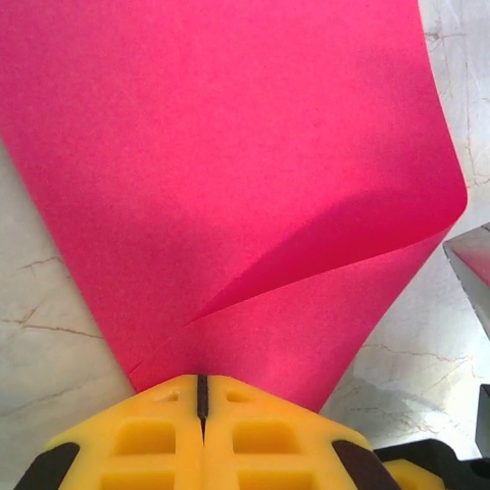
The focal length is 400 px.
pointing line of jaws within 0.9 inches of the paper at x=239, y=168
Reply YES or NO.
NO
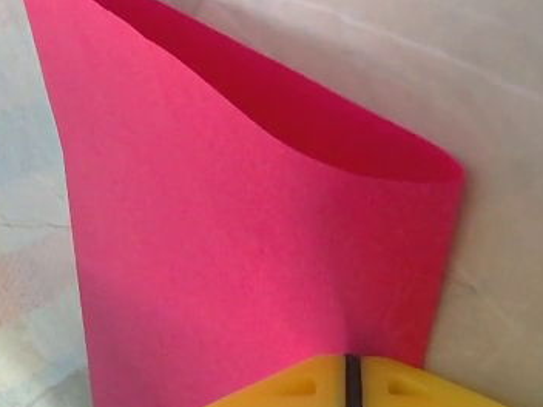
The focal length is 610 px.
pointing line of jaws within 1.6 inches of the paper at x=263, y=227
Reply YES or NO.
YES
